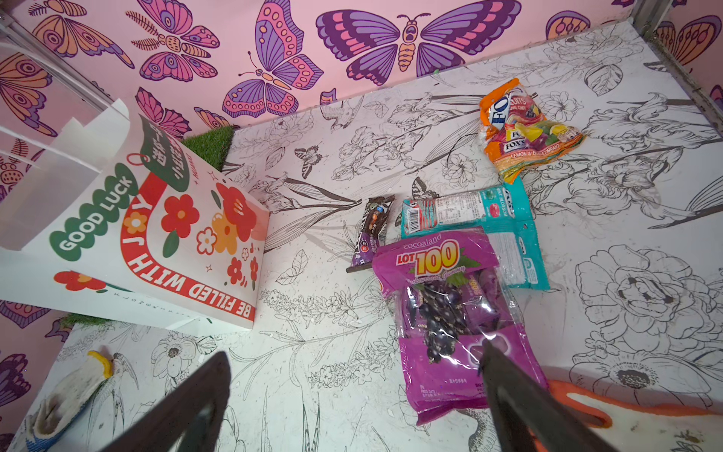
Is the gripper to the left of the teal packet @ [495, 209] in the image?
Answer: Yes
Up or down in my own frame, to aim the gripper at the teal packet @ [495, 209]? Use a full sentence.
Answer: In the gripper frame, the vertical direction toward the teal packet @ [495, 209] is down.
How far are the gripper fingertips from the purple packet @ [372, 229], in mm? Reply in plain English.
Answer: Straight-line range from the fingertips to the purple packet @ [372, 229]: 295 millimeters.
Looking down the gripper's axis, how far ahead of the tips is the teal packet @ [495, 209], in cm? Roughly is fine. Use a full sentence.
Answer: The fingertips would come level with the teal packet @ [495, 209] after a forward move of 24 centimeters.
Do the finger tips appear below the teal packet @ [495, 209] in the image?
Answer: Yes.
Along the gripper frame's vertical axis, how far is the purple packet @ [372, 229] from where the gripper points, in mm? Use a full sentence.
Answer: The up/down offset of the purple packet @ [372, 229] from the tool axis, in gripper coordinates, is 95 millimeters down.
